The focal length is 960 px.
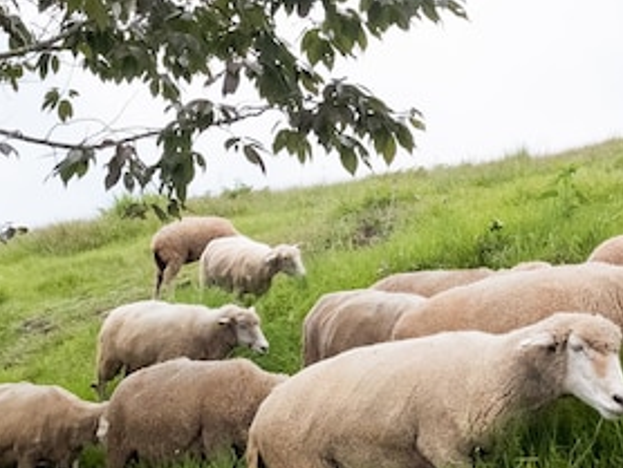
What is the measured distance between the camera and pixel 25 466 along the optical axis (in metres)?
5.66

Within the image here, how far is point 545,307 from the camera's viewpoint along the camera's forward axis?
4352 mm

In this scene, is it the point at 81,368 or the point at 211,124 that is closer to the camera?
the point at 211,124

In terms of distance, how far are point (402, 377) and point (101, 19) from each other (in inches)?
67.3

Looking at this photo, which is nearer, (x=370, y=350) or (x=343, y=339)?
(x=370, y=350)

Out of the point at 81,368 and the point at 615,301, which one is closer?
the point at 615,301

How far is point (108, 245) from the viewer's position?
1680 centimetres

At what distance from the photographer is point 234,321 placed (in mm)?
6624

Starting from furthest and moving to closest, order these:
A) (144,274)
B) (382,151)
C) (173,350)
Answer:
1. (144,274)
2. (173,350)
3. (382,151)

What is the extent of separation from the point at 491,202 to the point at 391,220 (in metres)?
1.84

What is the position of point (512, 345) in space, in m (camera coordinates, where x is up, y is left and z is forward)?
(-0.42, -0.75, 3.54)

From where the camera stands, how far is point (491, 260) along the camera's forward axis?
293 inches

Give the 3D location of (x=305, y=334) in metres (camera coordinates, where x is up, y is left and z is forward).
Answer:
(-0.62, 0.03, 5.92)

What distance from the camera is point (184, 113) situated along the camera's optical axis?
11.4ft

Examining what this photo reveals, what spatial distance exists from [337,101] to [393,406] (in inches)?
45.8

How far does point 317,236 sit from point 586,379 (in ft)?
26.6

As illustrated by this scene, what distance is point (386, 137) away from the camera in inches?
129

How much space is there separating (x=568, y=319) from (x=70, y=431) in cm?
330

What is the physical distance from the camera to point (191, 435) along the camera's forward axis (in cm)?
492

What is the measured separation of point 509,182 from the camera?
1136cm

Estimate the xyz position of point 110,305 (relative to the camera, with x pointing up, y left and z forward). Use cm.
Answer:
(-85, 236, 1146)

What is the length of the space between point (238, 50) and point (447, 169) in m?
10.7

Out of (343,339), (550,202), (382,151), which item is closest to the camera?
(382,151)
